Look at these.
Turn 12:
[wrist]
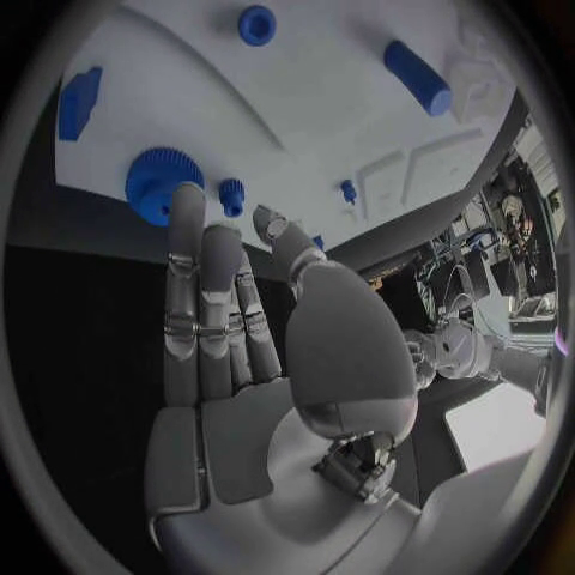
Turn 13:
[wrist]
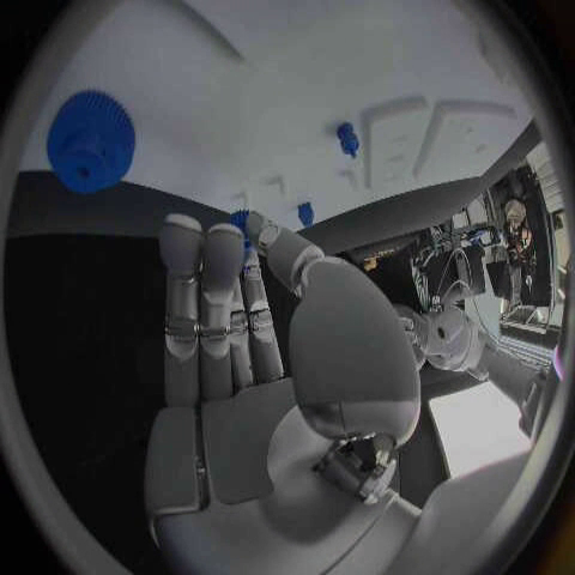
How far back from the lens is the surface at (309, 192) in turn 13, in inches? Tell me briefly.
Depth: 7.0 in.
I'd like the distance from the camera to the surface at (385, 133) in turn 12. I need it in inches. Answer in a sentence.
I'd estimate 3.8 in.
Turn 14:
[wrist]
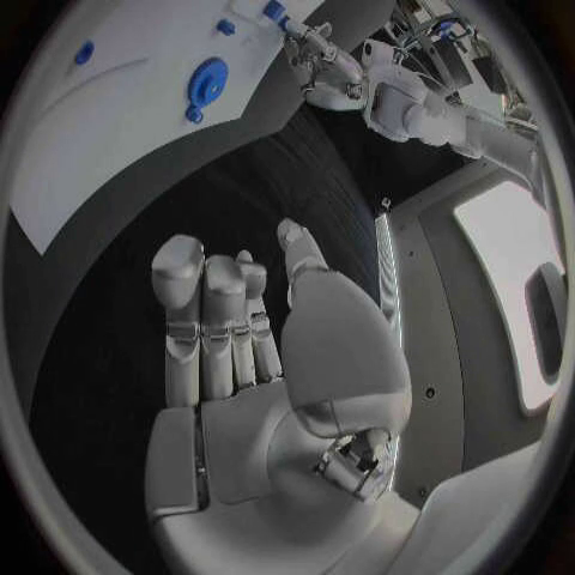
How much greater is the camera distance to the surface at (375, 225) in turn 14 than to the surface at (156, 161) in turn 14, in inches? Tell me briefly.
Just about 91.2 in.
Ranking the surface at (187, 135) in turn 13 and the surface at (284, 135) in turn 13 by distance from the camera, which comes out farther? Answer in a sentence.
The surface at (284, 135) in turn 13 is farther.
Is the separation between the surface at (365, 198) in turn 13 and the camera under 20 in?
yep
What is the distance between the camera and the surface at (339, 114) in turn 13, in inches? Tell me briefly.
3.2 in or so.
